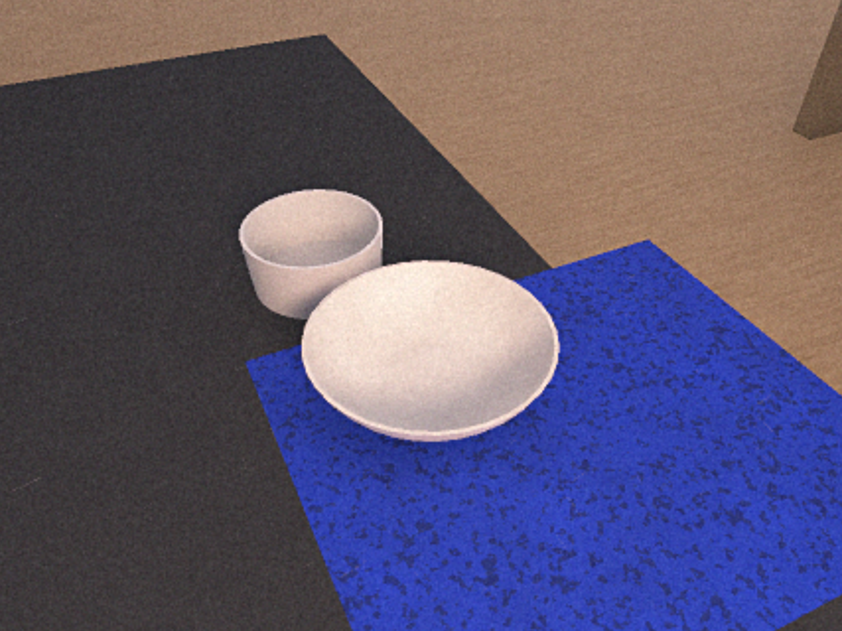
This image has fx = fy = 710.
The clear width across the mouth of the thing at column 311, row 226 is 11.0 cm.
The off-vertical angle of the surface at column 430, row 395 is 90 deg.
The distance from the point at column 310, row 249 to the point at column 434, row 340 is 16.5 cm.
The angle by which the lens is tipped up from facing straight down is 49 deg.
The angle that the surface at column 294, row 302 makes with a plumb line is 5 deg.
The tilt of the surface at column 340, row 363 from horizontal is 42 deg.
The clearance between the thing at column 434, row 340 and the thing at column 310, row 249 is 1.2 cm.
